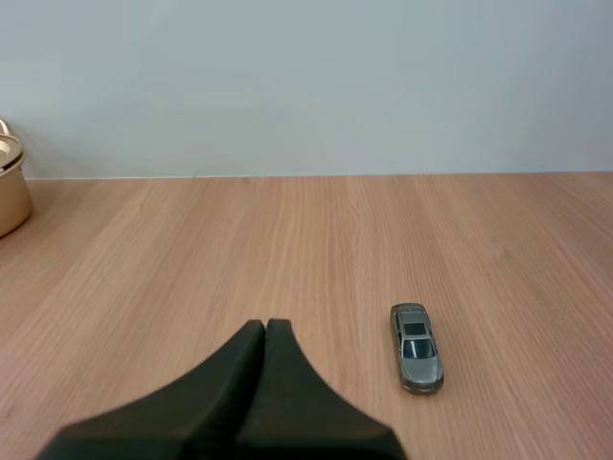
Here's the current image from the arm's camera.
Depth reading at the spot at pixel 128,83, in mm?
The depth at the spot at pixel 128,83 is 425 mm.
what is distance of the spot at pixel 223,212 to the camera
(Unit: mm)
The spot at pixel 223,212 has a depth from the camera of 425 mm.
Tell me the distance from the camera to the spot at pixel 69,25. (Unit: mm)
The spot at pixel 69,25 sits 390 mm from the camera.
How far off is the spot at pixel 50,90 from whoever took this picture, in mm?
In this image, the depth of the spot at pixel 50,90 is roughly 434 mm.
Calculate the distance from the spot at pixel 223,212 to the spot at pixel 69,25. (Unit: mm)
As the crow flies, the spot at pixel 223,212 to the spot at pixel 69,25 is 254 mm.
